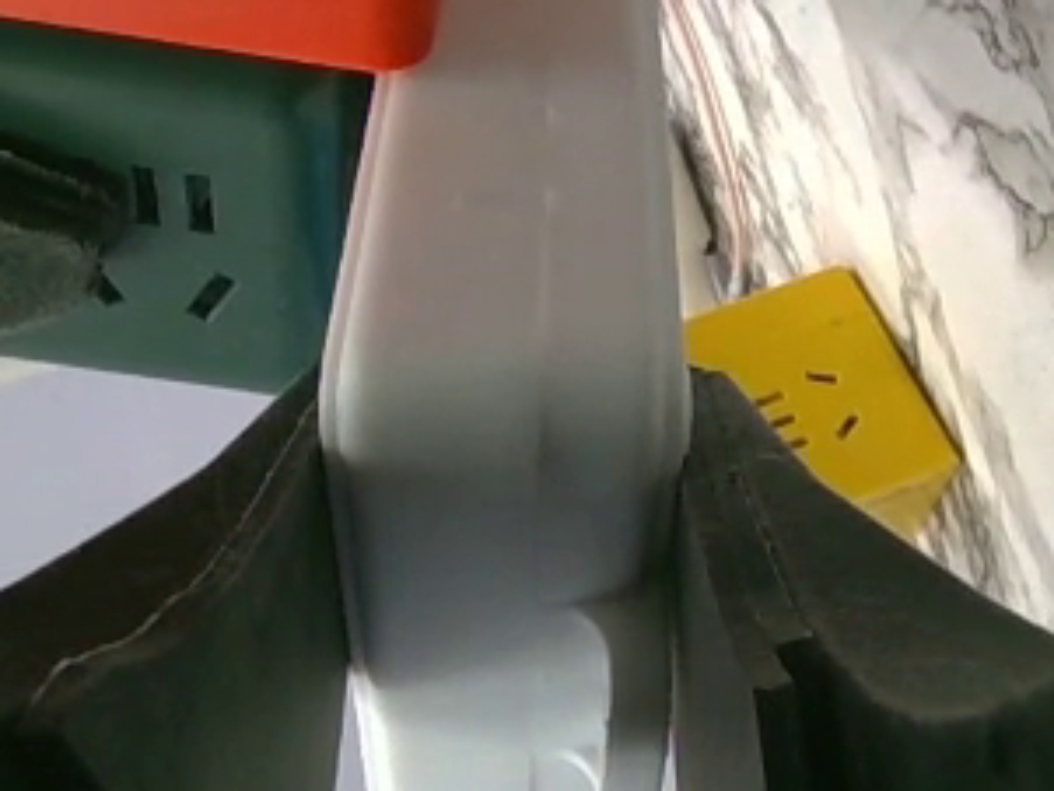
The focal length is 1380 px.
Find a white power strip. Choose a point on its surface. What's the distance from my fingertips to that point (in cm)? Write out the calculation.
Where the fingertips would meet: at (535, 407), depth ≈ 14.9 cm
White power strip: at (502, 383), depth ≈ 11.1 cm
Forward = object depth − fingertip depth = 11.1 − 14.9 = -3.8 cm
Right of the fingertips ≈ -0.1 cm
Down from the fingertips ≈ -0.7 cm
Distance = √(forward² + right² + down²) = √((-3.8)² + (-0.1)² + (-0.7)²) = 3.9 cm
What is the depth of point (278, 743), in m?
0.104
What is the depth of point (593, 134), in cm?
13.1
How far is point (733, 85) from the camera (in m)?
0.387
